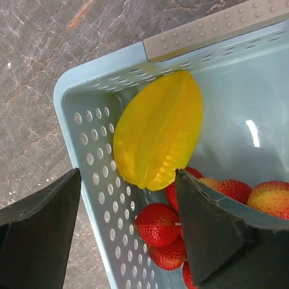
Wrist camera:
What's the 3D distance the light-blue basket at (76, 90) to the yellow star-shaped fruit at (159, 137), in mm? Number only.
64
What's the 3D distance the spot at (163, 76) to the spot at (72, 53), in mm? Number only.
101
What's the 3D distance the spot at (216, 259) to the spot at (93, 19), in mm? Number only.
214
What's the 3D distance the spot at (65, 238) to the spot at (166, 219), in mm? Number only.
96
